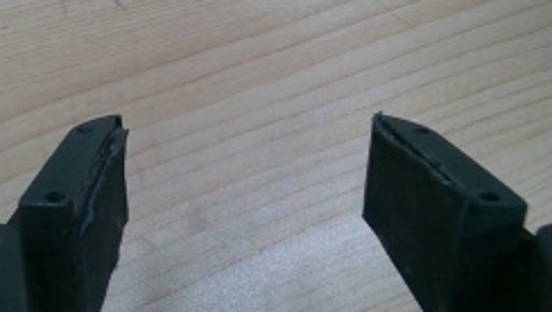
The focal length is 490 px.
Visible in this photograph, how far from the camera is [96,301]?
76mm

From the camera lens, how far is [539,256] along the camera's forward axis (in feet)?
0.246

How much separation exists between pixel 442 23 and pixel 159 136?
0.115 m

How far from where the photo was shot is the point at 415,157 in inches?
3.61

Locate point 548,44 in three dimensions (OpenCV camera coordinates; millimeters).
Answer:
(98, -41, 194)

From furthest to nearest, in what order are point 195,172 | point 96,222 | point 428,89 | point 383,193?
point 428,89 > point 195,172 > point 383,193 > point 96,222

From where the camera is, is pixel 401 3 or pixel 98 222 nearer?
pixel 98 222

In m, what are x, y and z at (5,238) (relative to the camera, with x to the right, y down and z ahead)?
(-0.037, 0.012, 0.063)

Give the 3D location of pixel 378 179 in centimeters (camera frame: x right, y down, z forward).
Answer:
(2.1, 0.5, 10.7)

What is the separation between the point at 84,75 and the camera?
0.166 meters

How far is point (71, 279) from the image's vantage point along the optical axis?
6.9 centimetres

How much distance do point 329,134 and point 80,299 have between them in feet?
0.362

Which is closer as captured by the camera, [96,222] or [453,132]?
[96,222]

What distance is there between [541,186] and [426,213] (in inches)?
3.75

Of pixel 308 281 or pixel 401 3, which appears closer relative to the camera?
pixel 308 281

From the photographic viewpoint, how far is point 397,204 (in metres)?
0.098

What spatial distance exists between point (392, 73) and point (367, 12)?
29 millimetres

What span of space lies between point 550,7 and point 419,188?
0.152 m

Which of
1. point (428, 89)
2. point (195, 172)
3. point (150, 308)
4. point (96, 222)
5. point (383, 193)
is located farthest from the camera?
point (428, 89)

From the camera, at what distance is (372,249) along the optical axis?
5.91 inches

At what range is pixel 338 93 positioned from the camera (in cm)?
17.4

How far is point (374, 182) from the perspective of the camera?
4.31 inches

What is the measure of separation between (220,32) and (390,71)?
0.063 meters
